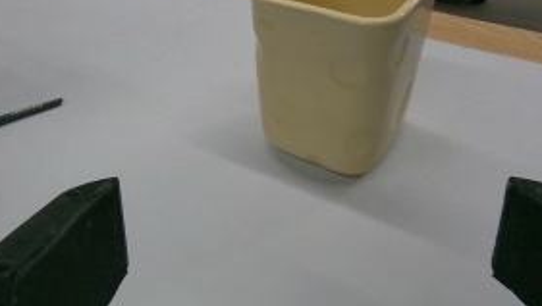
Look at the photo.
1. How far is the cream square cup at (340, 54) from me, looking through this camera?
202 mm
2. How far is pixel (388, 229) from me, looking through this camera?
236 mm
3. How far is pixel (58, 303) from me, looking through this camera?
67 mm
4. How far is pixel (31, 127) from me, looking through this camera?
317 mm
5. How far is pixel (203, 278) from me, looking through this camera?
219 mm
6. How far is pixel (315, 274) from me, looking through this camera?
217 mm
